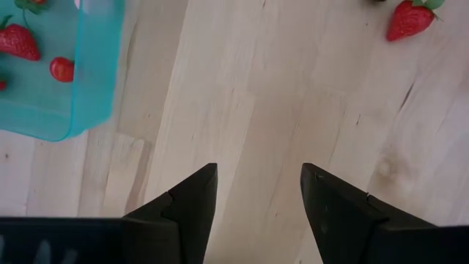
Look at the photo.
Which direction should the gripper move sideways to give the small red fruit near <62, 65> a wide berth?
Answer:
right
From the camera's view, does the gripper sit left or right of the teal tupperware near <51, 109>?
Answer:
right
In the photo, is the small red fruit near <62, 65> right or left of the strawberry near <414, 15>?
Answer:
left
For reaching the small red fruit near <62, 65>, does the strawberry near <414, 15> go up or down in the picture?
Answer:
down
Is 32 cm of forward travel enough to carry the fingertips beyond the point where they line up with the small red fruit near <62, 65>?
Answer:
yes
